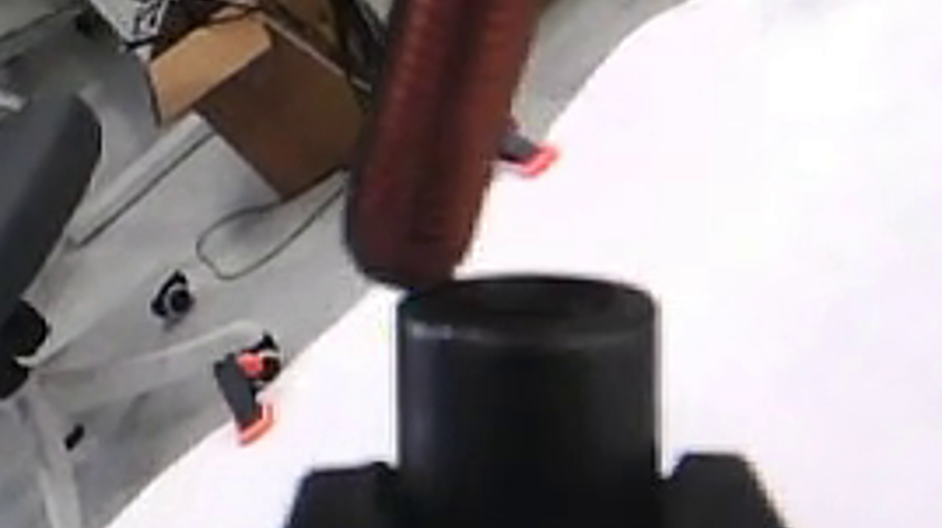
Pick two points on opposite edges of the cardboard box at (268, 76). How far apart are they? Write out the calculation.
True size ≈ 27.2 cm
Edges: (160, 102), (338, 61)
Size in the image = √((338 − 160)² + (102 − 61)²) = 183 px
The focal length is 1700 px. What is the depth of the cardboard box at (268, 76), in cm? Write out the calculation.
Depth = focal length × true size ÷ size in the image = 1700 × 27.2 ÷ 183 = 252.7 cm
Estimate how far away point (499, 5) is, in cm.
11.1
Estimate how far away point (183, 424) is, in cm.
225.2
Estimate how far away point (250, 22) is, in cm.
255.3
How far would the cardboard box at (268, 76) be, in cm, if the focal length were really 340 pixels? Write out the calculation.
Depth = focal length × true size ÷ size in the image = 340 × 27.2 ÷ 183 = 50.5 cm
